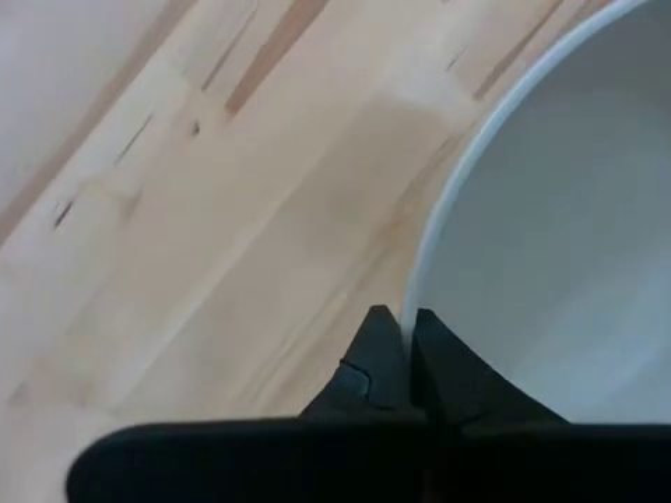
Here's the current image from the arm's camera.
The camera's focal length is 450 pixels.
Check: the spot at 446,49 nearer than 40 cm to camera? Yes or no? Yes.
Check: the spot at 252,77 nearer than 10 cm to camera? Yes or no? No.
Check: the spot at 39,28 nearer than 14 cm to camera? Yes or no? No.
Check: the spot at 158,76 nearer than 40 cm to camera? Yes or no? Yes.
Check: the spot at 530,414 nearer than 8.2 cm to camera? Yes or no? Yes.
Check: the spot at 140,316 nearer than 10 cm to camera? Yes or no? No.
